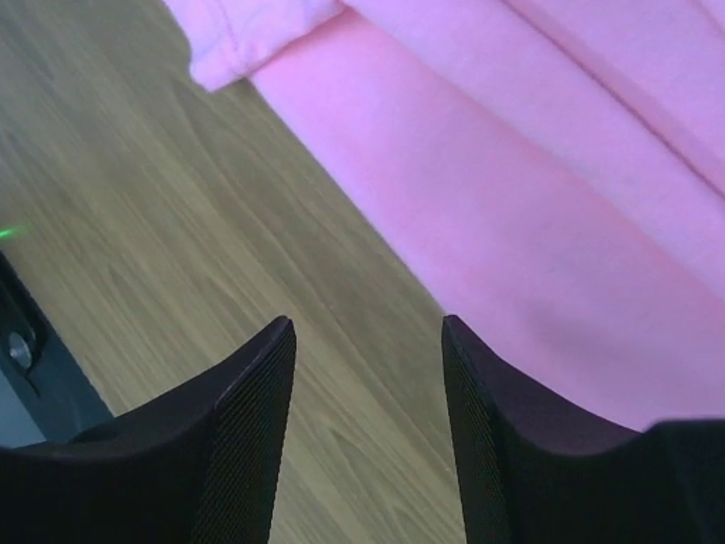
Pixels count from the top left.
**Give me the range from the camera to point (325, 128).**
Approximately 8.0 inches.

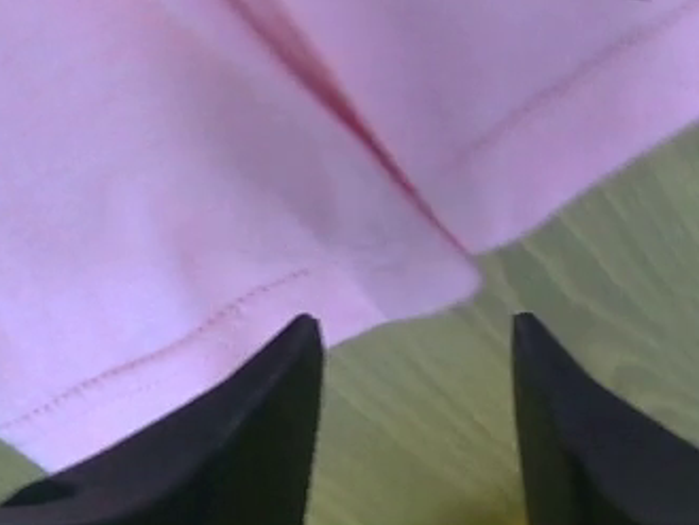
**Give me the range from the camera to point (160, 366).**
Approximately 7.8 inches.

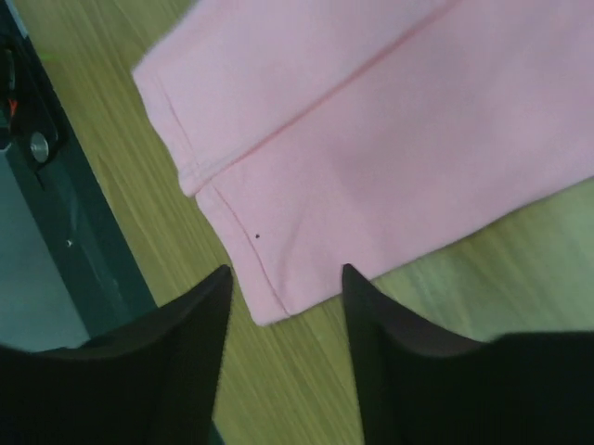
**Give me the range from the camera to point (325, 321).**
Approximately 9.8 inches.

